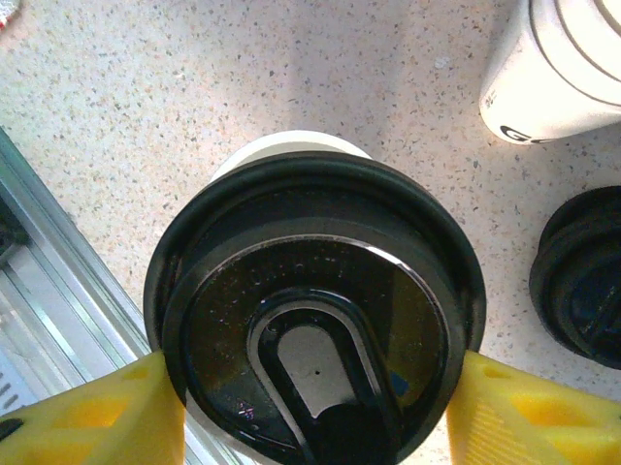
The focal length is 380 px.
> Give the depth of the point at column 565, row 415 relative to the camera.
0.069 m
> Would you say the point at column 13, row 289 sits under 0.6 m away from the camera? Reply YES or NO.
YES
> The point at column 177, row 263 to the point at column 13, row 289, how far?
0.298 m
> What is the true 3D distance from the point at column 565, row 415 to the point at column 48, row 182?
0.352 m
